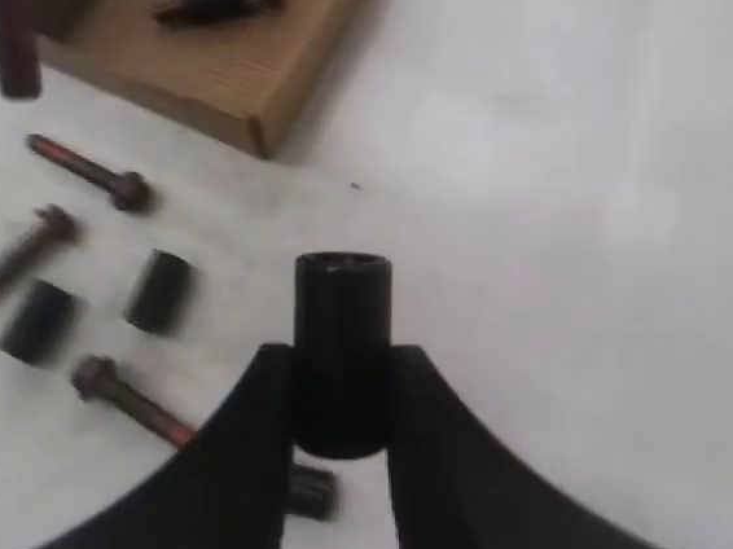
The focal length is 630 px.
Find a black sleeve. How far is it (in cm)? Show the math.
Pixel: (342, 324)
Endpoints: (293, 356), (390, 356)
Size in the image = 390 - 293 = 97 px
Actual size ≈ 1.7 cm
Depth = focal length * actual size / size in the image = 630 * 1.7 / 97 = 11.0 cm
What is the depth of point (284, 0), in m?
0.371
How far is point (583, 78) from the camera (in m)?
0.343
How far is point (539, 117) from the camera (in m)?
0.334
